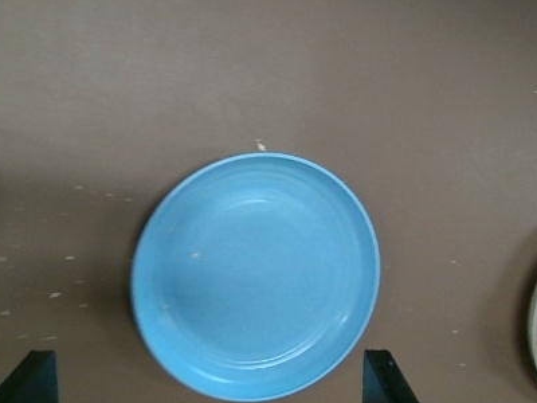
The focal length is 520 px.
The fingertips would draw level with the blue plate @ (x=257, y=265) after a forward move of 0.256 m.
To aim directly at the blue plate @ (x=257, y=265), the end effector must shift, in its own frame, down.
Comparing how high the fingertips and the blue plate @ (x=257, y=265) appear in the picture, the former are lower.
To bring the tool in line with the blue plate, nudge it right.
